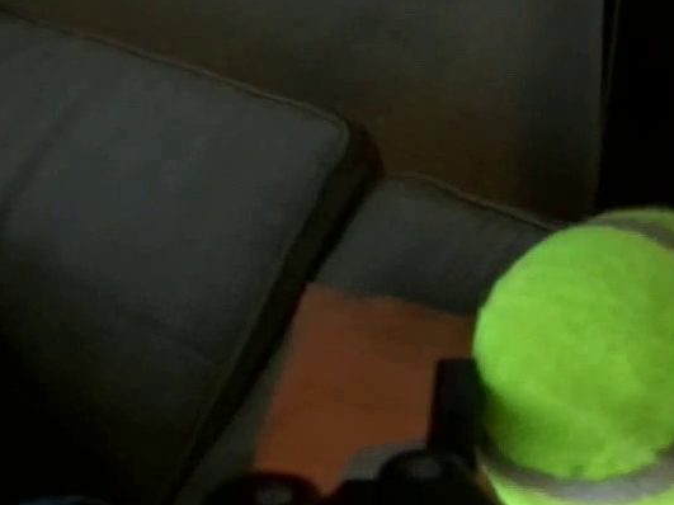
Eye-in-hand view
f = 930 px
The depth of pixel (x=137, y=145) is 89.6cm.
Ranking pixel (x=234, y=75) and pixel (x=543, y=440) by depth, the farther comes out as pixel (x=234, y=75).
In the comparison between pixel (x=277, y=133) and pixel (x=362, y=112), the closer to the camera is pixel (x=277, y=133).
